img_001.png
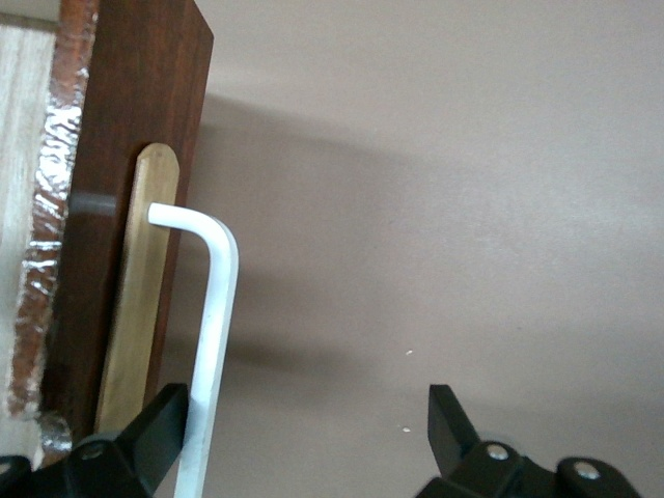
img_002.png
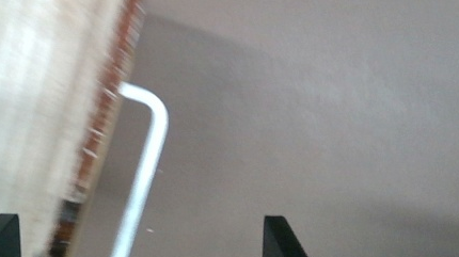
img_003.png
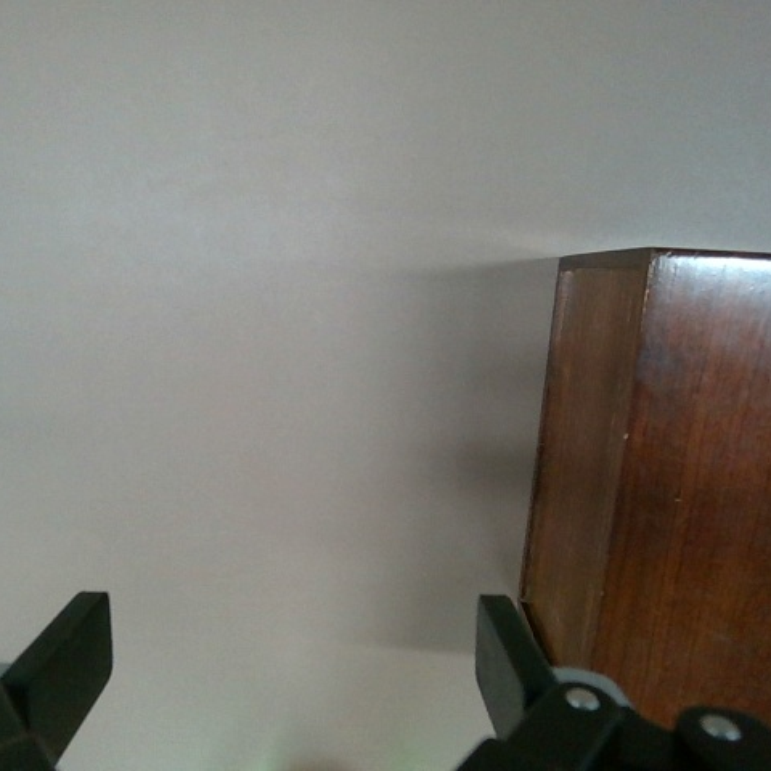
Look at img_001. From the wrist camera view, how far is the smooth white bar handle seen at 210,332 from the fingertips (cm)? 5.5 centimetres
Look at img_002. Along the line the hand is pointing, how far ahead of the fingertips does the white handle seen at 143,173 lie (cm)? 21.4 centimetres
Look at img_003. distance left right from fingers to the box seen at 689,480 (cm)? Right: 23.0 centimetres
